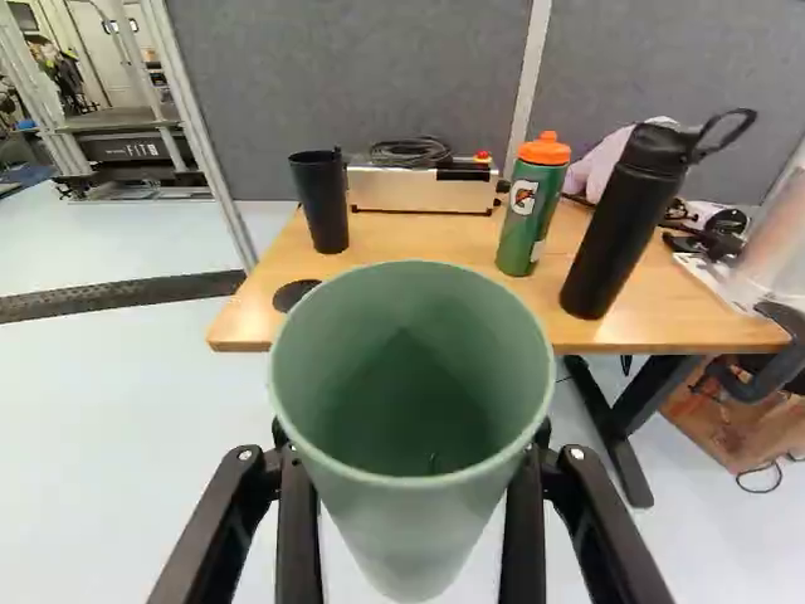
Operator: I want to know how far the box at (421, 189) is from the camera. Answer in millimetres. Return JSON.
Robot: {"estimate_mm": 703}
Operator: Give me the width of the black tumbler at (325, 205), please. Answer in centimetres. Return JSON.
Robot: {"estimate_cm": 8.2}
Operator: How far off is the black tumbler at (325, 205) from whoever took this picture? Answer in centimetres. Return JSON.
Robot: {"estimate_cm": 52.3}
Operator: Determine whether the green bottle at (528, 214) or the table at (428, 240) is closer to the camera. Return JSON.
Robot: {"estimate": "green bottle"}
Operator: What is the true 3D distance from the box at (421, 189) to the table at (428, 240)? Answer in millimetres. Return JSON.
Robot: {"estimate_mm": 154}
